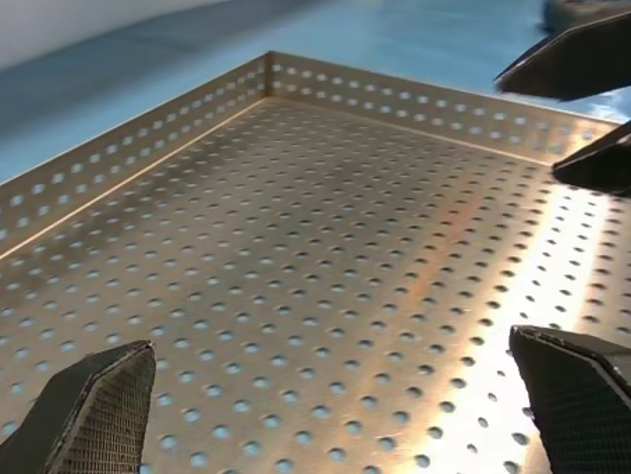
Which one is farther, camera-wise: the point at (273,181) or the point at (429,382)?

point at (273,181)

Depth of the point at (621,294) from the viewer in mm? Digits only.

300

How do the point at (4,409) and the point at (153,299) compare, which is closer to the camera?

point at (4,409)

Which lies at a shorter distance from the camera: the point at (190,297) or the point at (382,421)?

point at (382,421)

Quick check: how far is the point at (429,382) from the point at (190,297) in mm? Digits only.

130

